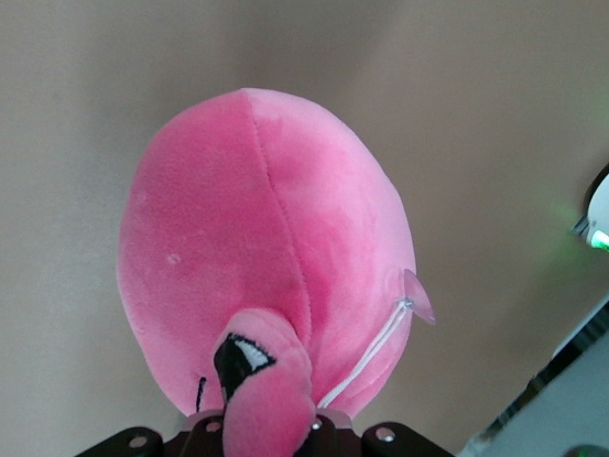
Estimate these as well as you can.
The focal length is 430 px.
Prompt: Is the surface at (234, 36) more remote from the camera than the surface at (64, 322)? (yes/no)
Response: No.

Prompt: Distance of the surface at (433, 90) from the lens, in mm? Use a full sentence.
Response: The camera depth at the surface at (433, 90) is 443 millimetres.

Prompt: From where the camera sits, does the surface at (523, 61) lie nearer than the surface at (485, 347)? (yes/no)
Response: Yes.

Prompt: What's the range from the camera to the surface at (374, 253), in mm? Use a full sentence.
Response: The surface at (374, 253) is at a depth of 151 millimetres.

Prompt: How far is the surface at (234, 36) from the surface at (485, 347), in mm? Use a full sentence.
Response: In the real scene, the surface at (234, 36) and the surface at (485, 347) are separated by 681 millimetres, point to point.

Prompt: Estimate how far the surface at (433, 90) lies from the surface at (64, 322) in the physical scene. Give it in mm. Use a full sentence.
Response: From the surface at (64, 322) to the surface at (433, 90) it is 493 millimetres.

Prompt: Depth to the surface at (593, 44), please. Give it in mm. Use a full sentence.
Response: Relative to the camera, the surface at (593, 44) sits at a depth of 458 millimetres.

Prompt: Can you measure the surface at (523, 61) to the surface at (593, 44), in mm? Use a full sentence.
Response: A straight line from the surface at (523, 61) to the surface at (593, 44) would be 82 millimetres long.

